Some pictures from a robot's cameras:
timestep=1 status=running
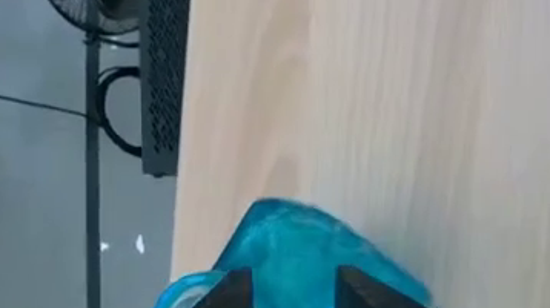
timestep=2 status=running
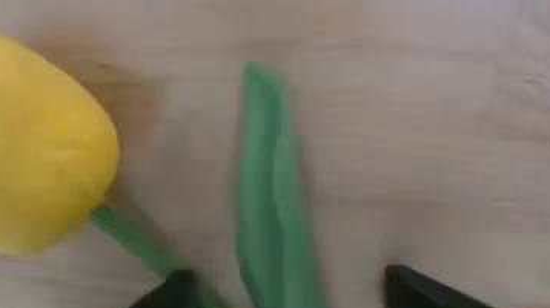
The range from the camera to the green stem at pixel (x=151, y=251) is 10cm.
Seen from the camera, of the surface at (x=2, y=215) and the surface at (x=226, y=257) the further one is the surface at (x=226, y=257).
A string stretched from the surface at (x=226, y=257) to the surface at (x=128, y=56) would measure 4cm.
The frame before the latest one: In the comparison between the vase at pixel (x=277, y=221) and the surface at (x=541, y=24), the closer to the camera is the vase at pixel (x=277, y=221).
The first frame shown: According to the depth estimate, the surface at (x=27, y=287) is 184cm from the camera.
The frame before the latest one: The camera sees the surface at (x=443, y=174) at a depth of 22cm.
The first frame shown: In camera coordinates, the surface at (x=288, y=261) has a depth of 15cm.
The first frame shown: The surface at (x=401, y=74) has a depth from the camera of 24cm.
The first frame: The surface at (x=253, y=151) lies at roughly 27cm from the camera.
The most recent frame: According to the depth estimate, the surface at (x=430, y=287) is 9cm from the camera.
